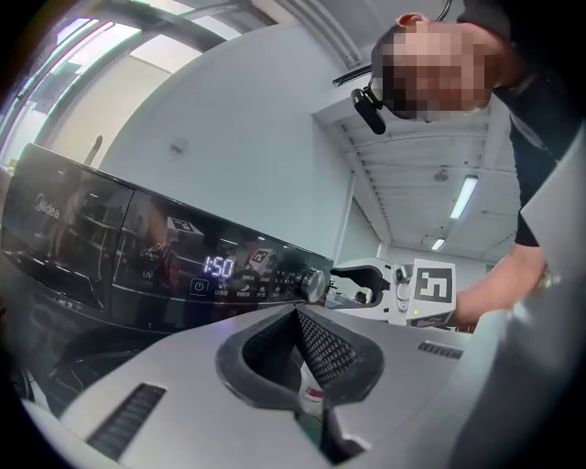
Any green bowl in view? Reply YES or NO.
NO
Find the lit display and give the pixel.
column 217, row 267
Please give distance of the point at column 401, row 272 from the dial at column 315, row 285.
0.147 m
